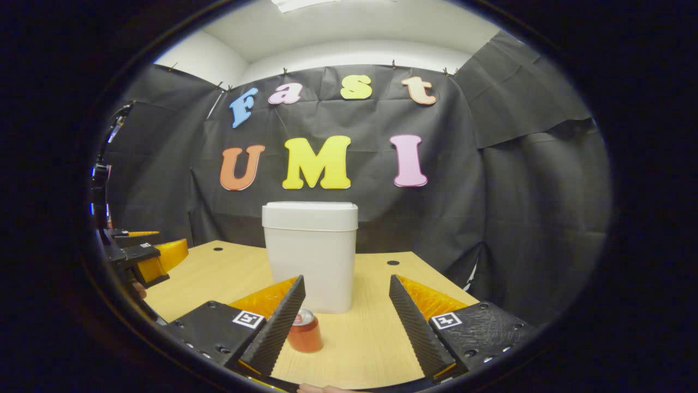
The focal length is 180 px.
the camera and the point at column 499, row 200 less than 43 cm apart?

No

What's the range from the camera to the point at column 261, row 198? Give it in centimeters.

Roughly 84.5 cm from the viewpoint.

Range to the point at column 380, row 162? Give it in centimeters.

Somewhere near 82.3 cm.

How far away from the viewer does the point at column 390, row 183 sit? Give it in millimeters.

I'd say 811 mm.

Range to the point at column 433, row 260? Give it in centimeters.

Somewhere near 80.5 cm.

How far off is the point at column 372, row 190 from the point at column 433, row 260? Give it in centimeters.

Approximately 53.1 cm.

